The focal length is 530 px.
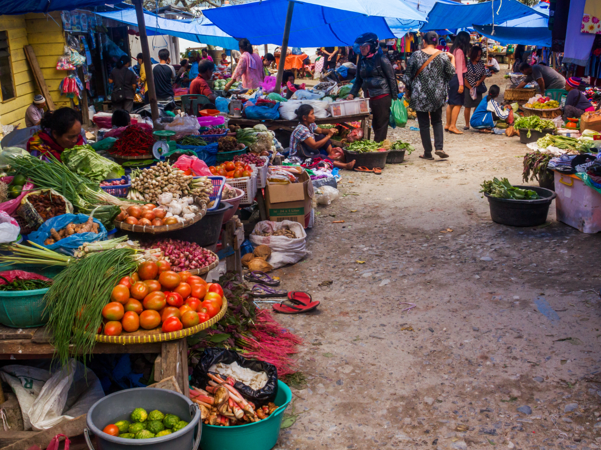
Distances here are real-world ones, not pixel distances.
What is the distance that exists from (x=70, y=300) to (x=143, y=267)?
474 millimetres

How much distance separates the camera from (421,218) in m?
7.25

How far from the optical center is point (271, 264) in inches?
225

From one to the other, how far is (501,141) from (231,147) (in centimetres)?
788

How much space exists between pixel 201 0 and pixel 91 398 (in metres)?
26.1

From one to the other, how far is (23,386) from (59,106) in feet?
32.4

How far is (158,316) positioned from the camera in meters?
2.75

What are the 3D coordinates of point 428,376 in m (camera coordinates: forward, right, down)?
(3.73, 0.89, 1.06)

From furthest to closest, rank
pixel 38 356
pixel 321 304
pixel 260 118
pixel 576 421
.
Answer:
1. pixel 260 118
2. pixel 321 304
3. pixel 576 421
4. pixel 38 356

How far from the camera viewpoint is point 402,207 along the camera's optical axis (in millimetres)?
7752

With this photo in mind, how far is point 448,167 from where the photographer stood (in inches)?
390

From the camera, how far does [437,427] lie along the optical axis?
319cm

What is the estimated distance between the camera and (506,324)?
4.38 m

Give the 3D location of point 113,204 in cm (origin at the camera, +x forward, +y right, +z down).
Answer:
(386, -137, -15)

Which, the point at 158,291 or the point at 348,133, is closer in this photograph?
the point at 158,291

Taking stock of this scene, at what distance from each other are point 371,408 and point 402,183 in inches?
238

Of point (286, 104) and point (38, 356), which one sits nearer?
point (38, 356)

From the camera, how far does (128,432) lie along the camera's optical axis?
2366 millimetres

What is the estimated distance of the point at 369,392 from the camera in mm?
3548

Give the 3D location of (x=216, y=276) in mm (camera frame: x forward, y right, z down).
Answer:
(4681, -742, 457)

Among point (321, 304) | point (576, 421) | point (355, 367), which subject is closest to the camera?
point (576, 421)

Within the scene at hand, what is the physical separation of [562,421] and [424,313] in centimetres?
158

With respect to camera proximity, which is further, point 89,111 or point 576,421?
point 89,111
